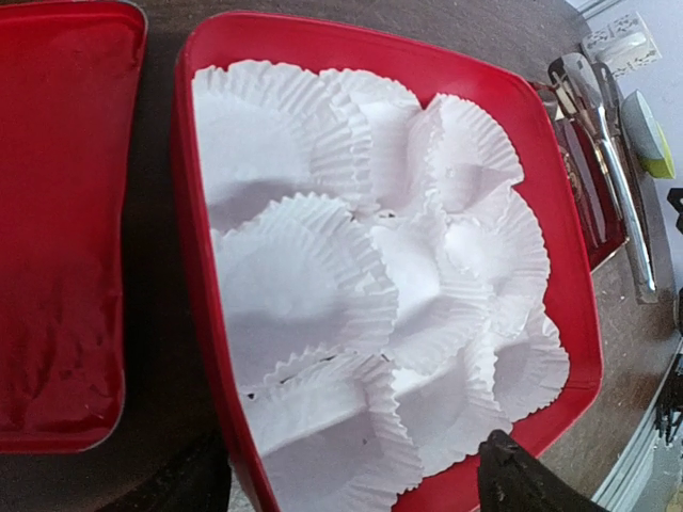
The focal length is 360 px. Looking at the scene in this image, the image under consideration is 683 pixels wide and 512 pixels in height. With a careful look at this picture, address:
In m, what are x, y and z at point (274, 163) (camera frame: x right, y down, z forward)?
(-0.031, -0.042, 0.142)

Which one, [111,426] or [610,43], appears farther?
[610,43]

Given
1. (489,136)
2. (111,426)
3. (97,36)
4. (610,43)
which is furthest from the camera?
(610,43)

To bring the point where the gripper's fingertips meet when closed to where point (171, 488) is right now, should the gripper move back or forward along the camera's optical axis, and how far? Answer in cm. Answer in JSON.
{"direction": "back", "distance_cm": 3.3}

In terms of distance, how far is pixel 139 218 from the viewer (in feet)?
0.401

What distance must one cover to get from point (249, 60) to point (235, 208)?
2.29 inches

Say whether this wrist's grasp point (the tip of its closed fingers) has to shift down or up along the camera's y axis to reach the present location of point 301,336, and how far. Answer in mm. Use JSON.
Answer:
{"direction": "up", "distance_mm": 27}

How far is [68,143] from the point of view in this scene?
0.107 metres

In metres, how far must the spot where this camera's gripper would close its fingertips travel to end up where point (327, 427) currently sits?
0.042

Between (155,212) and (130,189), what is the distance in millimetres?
15

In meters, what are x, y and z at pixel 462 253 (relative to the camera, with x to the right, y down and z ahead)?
(0.058, -0.007, 0.182)

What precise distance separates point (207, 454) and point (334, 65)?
0.147 m

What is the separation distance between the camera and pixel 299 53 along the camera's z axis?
12.2 cm

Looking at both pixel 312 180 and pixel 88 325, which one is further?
pixel 312 180

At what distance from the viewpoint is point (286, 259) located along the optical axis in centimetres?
13.4

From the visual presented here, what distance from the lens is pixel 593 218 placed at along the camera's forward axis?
302 millimetres

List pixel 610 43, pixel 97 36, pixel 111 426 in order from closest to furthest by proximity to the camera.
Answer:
1. pixel 111 426
2. pixel 97 36
3. pixel 610 43

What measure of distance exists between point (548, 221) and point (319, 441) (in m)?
0.163

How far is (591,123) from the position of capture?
26.1 cm

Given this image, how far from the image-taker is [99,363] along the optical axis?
102 millimetres

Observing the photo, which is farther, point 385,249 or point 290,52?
point 385,249

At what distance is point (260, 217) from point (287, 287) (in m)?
0.028

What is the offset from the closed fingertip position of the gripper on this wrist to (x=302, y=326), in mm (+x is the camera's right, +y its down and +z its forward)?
(-19, -30, 39)

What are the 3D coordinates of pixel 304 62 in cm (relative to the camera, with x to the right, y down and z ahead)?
(-1.8, -8.2, 12.8)

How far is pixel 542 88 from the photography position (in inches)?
10.05

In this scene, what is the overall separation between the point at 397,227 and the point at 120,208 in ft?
0.380

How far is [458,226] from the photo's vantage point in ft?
0.596
